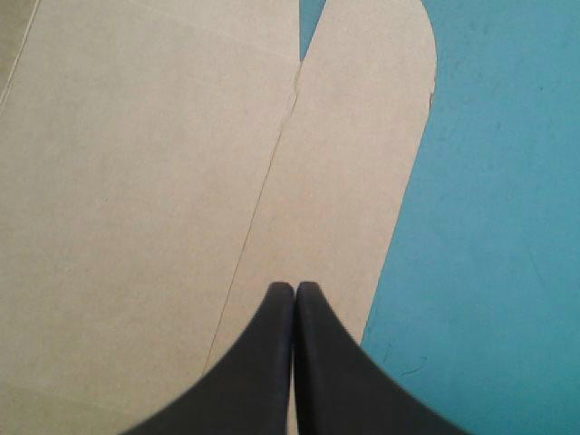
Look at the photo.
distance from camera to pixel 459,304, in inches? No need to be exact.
approximately 13 inches
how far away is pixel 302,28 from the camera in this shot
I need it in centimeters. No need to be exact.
approximately 33 centimeters
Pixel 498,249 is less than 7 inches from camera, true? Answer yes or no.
no
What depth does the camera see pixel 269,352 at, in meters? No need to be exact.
approximately 0.08 meters
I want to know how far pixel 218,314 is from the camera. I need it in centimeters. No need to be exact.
approximately 31 centimeters
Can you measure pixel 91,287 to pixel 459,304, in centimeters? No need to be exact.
approximately 26 centimeters
